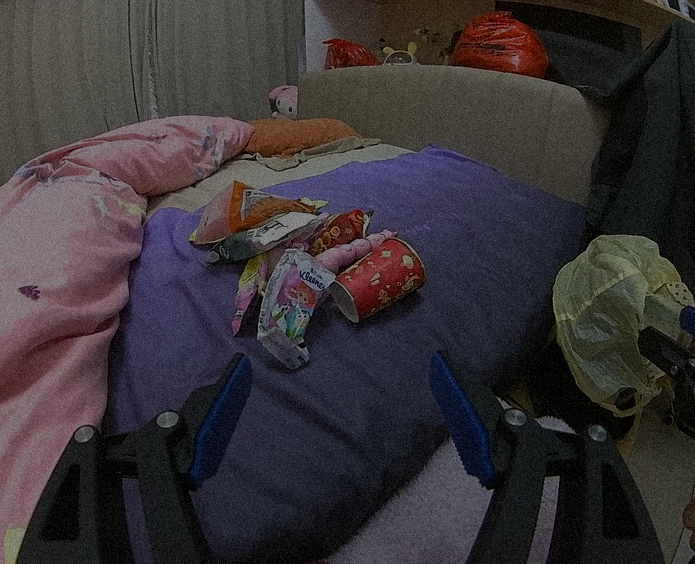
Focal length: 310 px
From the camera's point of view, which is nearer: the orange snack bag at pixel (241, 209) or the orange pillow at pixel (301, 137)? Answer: The orange snack bag.
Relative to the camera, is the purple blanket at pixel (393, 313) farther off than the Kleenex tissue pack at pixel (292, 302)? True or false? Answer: True.
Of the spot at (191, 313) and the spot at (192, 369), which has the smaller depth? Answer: The spot at (192, 369).
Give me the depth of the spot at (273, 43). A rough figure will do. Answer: 176 centimeters.
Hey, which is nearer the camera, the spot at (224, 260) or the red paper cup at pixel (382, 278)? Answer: The red paper cup at pixel (382, 278).
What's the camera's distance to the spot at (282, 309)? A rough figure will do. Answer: 26 centimeters.
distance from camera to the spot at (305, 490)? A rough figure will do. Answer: 18 centimeters.
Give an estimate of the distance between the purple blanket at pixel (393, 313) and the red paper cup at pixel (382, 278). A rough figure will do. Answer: 5 centimeters.
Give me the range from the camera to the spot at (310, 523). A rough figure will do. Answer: 16 centimeters.
